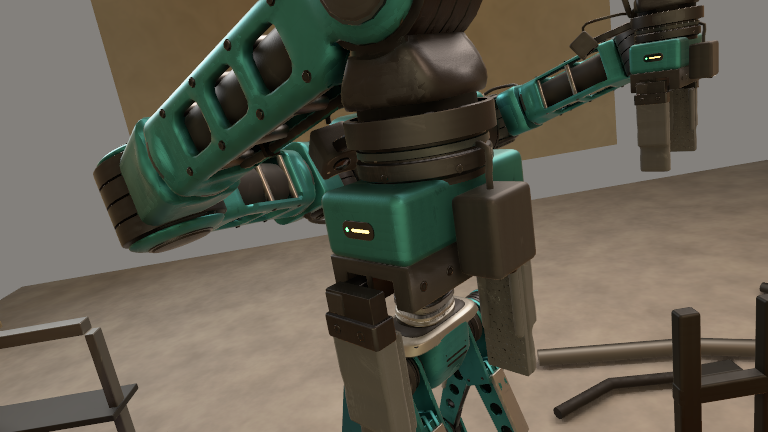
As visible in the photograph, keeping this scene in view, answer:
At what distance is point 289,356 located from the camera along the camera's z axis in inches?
106.88

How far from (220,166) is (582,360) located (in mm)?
2207

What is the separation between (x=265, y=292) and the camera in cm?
366.6

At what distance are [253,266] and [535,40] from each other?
4.356 m

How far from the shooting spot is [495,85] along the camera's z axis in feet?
21.118

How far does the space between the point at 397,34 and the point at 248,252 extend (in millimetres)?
4678

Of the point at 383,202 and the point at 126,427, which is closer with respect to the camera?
the point at 383,202

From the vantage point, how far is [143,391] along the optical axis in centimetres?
261.7

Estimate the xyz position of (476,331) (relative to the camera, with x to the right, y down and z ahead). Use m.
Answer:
(0.185, 0.231, 1.048)

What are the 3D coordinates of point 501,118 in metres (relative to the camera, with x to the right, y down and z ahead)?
(0.221, -0.183, 0.984)

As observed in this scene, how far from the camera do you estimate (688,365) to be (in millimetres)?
427

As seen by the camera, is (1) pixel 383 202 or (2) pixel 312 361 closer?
(1) pixel 383 202

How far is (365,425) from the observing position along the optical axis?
23.5cm

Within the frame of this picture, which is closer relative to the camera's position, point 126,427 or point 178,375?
point 126,427

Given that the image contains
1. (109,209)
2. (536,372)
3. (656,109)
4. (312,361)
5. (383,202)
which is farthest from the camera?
(312,361)

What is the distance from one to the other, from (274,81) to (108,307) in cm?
422.6

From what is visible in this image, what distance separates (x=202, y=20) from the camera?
613.1 centimetres

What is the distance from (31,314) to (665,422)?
4.326 m

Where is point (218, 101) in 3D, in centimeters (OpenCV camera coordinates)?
(-9.2, -6.4, 29.2)

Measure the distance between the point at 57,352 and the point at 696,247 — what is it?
3995mm

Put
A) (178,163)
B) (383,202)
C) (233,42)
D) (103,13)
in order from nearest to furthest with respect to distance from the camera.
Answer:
(383,202) < (233,42) < (178,163) < (103,13)

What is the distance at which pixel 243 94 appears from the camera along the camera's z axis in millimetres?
279

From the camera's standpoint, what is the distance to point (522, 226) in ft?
0.741
